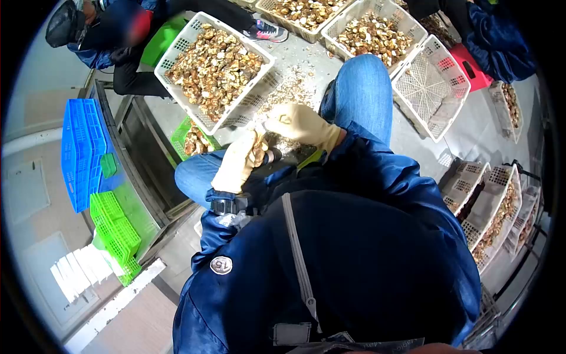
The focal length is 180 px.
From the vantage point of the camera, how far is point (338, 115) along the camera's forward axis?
0.424 metres

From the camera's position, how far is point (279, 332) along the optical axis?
0.103 meters

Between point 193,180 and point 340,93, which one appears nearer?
point 340,93

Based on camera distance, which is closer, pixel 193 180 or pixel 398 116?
pixel 193 180

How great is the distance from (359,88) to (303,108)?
0.461 ft

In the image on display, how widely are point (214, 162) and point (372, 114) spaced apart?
44.3 centimetres

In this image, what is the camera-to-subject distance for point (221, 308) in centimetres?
14.9

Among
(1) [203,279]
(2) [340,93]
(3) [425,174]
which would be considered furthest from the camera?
(3) [425,174]

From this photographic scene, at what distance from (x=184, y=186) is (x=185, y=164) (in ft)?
0.214

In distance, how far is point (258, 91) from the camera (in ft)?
2.203

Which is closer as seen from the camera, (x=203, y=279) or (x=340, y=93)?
(x=203, y=279)

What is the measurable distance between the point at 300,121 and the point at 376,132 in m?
0.182

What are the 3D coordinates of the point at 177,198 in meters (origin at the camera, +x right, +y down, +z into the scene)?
(-0.685, 0.187, 1.093)

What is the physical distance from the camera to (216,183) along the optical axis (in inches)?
14.83

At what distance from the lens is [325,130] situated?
31.3 cm

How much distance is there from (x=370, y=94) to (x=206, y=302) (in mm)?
451

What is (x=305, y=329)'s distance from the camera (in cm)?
10.5

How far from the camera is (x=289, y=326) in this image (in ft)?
0.346

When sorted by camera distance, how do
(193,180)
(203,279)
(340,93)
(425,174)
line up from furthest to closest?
1. (425,174)
2. (193,180)
3. (340,93)
4. (203,279)

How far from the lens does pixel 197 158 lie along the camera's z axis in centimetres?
52.3

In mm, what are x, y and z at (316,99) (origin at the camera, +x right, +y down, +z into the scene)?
(184, -337, 800)

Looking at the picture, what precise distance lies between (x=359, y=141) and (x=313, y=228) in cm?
20.1

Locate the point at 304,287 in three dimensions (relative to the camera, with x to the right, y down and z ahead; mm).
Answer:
(27, 116, 153)
